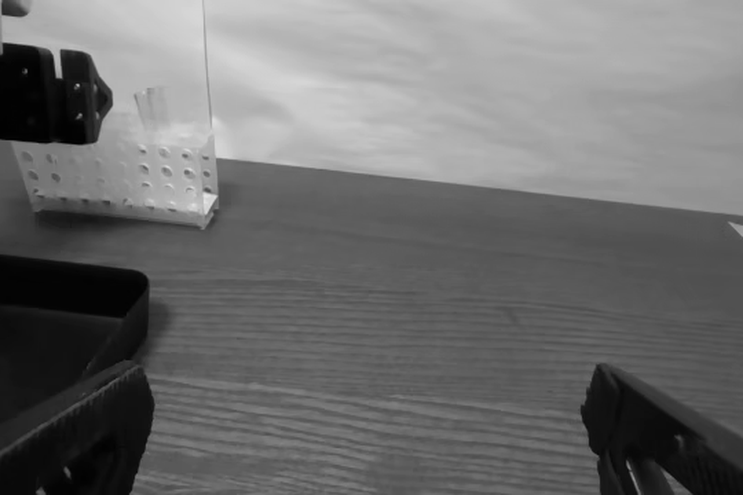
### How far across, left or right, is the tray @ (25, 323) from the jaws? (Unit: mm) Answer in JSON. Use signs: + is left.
{"left_mm": 255}

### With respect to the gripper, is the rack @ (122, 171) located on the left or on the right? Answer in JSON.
{"answer": "left"}

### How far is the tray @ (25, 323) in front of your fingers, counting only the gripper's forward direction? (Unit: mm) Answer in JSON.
{"answer_mm": 186}

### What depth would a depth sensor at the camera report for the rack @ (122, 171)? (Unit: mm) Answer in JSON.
{"answer_mm": 437}

